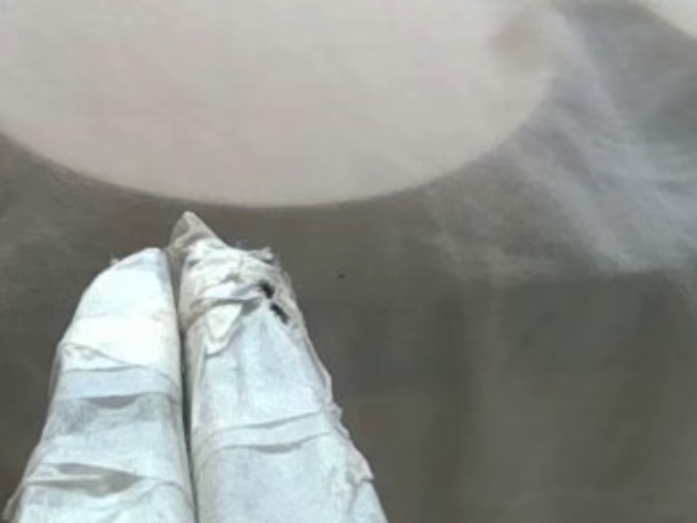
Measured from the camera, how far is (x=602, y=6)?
0.477m

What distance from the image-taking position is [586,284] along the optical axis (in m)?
0.415

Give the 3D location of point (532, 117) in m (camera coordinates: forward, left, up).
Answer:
(0.434, -0.062, 0.050)

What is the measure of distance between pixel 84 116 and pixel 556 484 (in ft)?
0.766

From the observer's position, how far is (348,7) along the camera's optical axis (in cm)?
46.4

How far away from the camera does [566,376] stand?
1.427 ft

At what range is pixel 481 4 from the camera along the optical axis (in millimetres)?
480

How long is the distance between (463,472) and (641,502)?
84 mm

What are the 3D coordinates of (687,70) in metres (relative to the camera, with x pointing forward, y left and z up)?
(0.462, -0.119, 0.069)

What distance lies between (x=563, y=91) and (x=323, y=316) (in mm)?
126

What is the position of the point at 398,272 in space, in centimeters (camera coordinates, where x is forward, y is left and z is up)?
(39.5, -1.4, -0.4)

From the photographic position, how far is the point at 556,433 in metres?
0.453

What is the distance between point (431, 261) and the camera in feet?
1.303

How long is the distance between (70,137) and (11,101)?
28 millimetres

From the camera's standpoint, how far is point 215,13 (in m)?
0.448

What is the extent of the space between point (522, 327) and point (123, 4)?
0.192 metres

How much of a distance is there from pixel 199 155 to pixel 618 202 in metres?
0.147

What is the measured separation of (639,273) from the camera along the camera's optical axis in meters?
0.418
